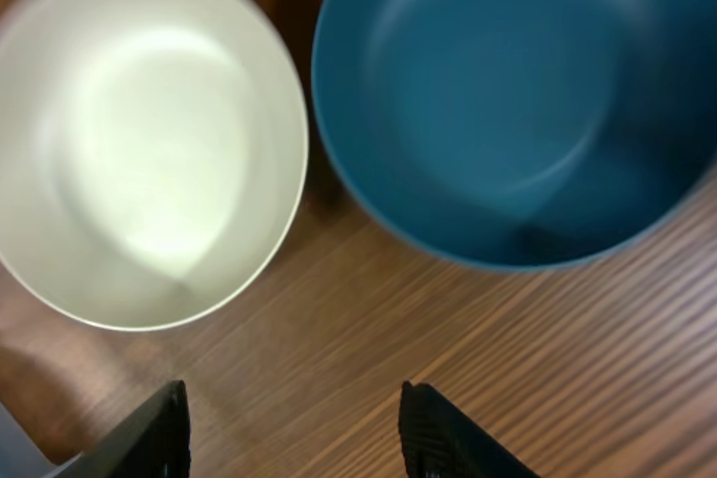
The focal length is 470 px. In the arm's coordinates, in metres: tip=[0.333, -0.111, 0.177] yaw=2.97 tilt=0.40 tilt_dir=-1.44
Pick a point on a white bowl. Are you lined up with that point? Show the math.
White bowl: at (136, 123)
Going straight down, the gripper lands at: (347, 274)
Offset right in the image: about -0.136 m
Offset up in the image: about 0.094 m
Image right, in the arm's axes = (cos(yaw), sin(yaw)) = (cos(2.97), sin(2.97)) = (-0.985, 0.171)
Image up, in the arm's axes = (-sin(yaw), cos(yaw)) = (-0.171, -0.985)
Move = offset right * image right + offset up * image up = -0.136 * (-0.985, 0.171) + 0.094 * (-0.171, -0.985) = (0.118, -0.116) m
Target = tip + move = (0.333, -0.111) + (0.118, -0.116) = (0.451, -0.227) m
Length of the move = sqrt(0.118^2 + (-0.116)^2) = 0.165 m
Lined up (within 0.02 m)? 0.165 >= 0.02, so no
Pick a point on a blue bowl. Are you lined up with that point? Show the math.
Blue bowl: at (530, 94)
Going straight down, the gripper lands at: (347, 274)
Offset right in the image: about 0.104 m
Offset up in the image: about 0.106 m
Image right, in the arm's axes = (cos(yaw), sin(yaw)) = (cos(2.97), sin(2.97)) = (-0.985, 0.171)
Image up, in the arm's axes = (-sin(yaw), cos(yaw)) = (-0.171, -0.985)
Move = offset right * image right + offset up * image up = 0.104 * (-0.985, 0.171) + 0.106 * (-0.171, -0.985) = (-0.121, -0.087) m
Target = tip + move = (0.333, -0.111) + (-0.121, -0.087) = (0.212, -0.198) m
Length of the move = sqrt((-0.121)^2 + (-0.087)^2) = 0.149 m
Lined up (within 0.02 m)? 0.149 >= 0.02, so no
